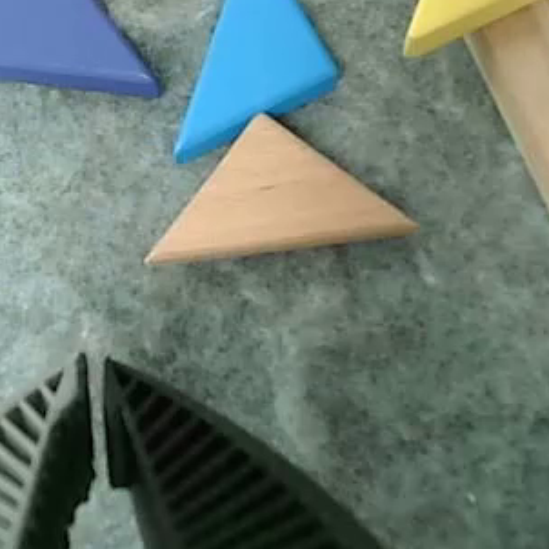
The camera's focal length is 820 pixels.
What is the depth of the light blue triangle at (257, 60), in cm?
14.8
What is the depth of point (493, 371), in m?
0.140
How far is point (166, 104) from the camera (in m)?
0.159
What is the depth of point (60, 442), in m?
0.109
